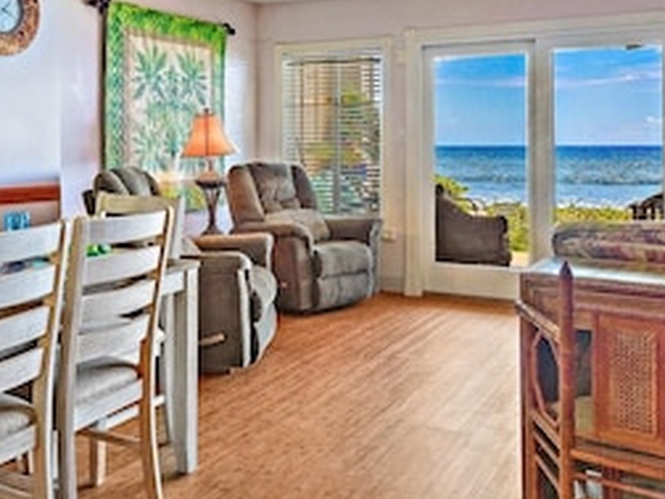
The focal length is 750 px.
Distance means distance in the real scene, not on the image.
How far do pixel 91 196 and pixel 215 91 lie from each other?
1.94m

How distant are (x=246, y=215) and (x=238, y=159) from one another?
1.29m

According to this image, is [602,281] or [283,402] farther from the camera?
[283,402]

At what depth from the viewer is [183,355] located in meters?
2.77

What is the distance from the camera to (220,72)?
6115 mm

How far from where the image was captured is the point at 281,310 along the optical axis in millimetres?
5507

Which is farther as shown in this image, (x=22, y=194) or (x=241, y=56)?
(x=241, y=56)

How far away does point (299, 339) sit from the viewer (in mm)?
4798

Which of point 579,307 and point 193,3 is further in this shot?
point 193,3

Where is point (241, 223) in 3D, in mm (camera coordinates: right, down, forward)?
(-694, -214, 5508)

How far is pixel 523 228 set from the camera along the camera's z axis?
607 cm

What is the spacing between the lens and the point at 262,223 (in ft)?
17.7

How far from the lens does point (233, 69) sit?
250 inches

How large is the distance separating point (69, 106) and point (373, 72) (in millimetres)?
2735

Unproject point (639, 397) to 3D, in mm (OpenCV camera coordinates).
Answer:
(712, 329, 1963)

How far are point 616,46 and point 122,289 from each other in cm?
450

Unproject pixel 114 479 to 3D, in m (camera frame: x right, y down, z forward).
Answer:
(-0.80, 0.81, 2.80)

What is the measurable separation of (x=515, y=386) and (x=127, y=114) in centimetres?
304

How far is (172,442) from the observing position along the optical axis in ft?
9.36

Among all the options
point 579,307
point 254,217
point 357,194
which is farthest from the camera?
point 357,194

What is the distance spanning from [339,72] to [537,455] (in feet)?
15.1

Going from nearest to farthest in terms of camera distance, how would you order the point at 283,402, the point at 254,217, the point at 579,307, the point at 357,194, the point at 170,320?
the point at 579,307
the point at 170,320
the point at 283,402
the point at 254,217
the point at 357,194

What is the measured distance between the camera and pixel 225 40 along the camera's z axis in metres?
6.14
